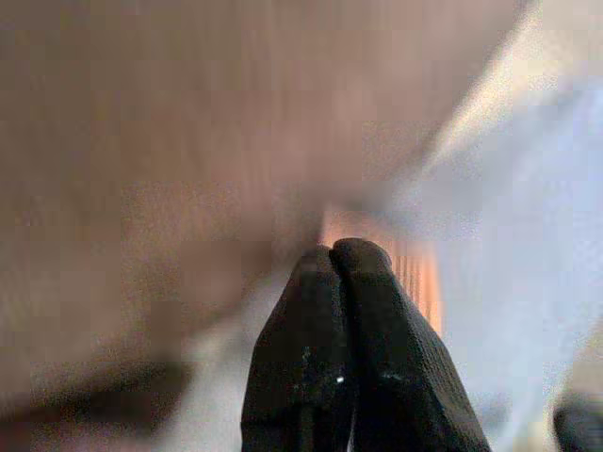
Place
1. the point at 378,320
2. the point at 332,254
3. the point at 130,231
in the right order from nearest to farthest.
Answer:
1. the point at 378,320
2. the point at 332,254
3. the point at 130,231

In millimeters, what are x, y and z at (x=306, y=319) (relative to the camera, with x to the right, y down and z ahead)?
(1, 16, 64)

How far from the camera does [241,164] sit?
14.2cm

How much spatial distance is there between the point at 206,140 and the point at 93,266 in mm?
58

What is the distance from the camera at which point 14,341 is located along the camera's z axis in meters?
0.133

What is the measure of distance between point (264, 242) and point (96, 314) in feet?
0.214

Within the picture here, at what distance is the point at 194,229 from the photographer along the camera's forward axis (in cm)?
14.0

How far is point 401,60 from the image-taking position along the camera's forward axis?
16.3 cm

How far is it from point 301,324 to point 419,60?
0.476 ft

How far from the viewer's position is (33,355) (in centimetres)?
13.7

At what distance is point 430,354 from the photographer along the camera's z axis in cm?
6.2

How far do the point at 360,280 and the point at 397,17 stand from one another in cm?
13.6

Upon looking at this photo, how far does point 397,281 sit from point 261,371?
0.105 feet

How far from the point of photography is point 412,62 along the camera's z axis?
0.543 feet

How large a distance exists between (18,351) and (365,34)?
0.578ft

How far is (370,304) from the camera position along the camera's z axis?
0.221ft

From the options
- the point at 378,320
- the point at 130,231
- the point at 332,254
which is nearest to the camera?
the point at 378,320

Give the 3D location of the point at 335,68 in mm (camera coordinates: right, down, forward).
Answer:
(13, -63, 152)

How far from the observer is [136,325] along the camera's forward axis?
14.5 centimetres

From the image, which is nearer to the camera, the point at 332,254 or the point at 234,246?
the point at 332,254

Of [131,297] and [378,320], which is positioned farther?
[131,297]

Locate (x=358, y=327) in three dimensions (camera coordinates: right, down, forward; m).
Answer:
(0.009, 0.017, 0.064)
